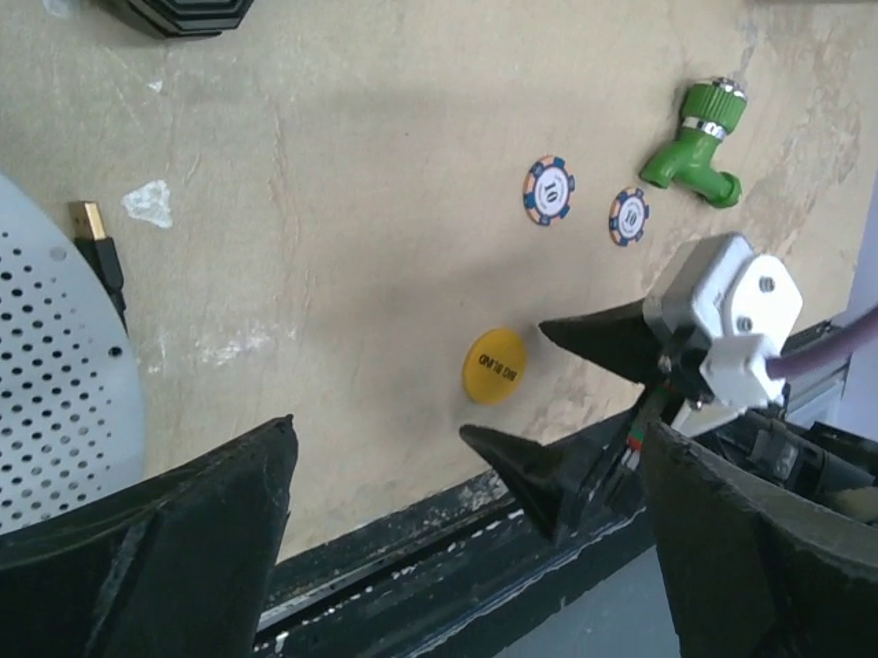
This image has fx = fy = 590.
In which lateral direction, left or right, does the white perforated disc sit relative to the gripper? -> left
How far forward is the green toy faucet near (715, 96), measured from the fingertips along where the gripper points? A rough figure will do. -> about 293 mm
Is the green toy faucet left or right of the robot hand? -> right
